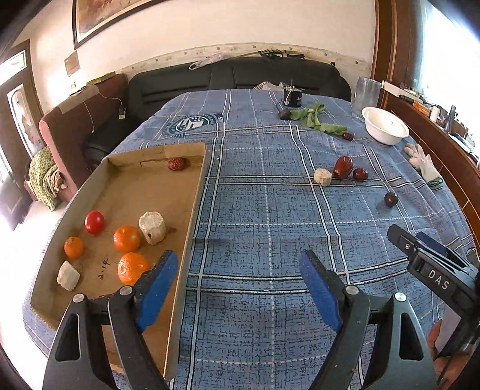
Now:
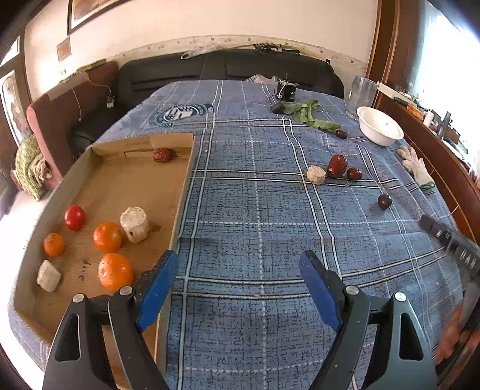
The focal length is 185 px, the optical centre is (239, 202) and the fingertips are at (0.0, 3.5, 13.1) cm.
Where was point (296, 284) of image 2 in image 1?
[303, 280]
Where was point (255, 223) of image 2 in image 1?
[265, 224]
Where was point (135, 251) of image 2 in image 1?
[153, 252]
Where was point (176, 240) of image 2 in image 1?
[191, 241]
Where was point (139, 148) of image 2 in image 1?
[154, 157]
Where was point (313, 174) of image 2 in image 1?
[320, 177]
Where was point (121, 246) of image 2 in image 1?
[140, 246]
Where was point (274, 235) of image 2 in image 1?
[282, 235]
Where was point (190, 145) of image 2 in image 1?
[202, 153]
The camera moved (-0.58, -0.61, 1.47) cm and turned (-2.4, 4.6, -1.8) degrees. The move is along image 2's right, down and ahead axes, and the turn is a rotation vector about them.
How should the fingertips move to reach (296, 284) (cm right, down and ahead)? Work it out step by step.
Same point in image 1: (303, 280)
Lens distortion: significant, but it mostly cancels in the depth
Without the rotation = (303, 280) rotated by (2.4, -4.6, 1.8) degrees = (284, 271)
Shift in y = 271 - 284 = -13 px
Pixels from centre = 271 - 202 = 69 px
Depth = (focal length * move down - pixels from centre * move ahead) / shift = (185 * (-0.61) - 69 * 1.47) / (-13) = (-112.85 - 101.43) / (-13) = -214.28 / (-13) = 16.5 cm
Right of the camera: about 5.7 cm
Down from the camera: about 8.2 cm
From the fingertips = (right, down, depth) - fingertips = (5.7, 8.2, 16.5) - (0.0, 3.5, 13.1) = (5.7, 4.7, 3.4) cm
Between the fingers? no
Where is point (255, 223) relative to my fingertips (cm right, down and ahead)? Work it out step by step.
Same point in image 1: (265, 224)
Lens distortion: small
Without the rotation = (265, 224) rotated by (2.4, -4.6, 1.8) degrees = (249, 217)
Shift in x = 249 - 255 = -6 px, too small to triangulate
Estimated depth: about 20.2 cm
Right of the camera = (x - centre x) * depth / focal length = (255 - 239) * 20.2 / 185 = 1.7 cm
Down from the camera = (y - centre y) * depth / focal length = (223 - 202) * 20.2 / 185 = 2.3 cm
From the fingertips = (right, down, depth) - fingertips = (1.7, 2.3, 20.2) - (0.0, 3.5, 13.1) = (1.7, -1.2, 7.1) cm
Between the fingers? no
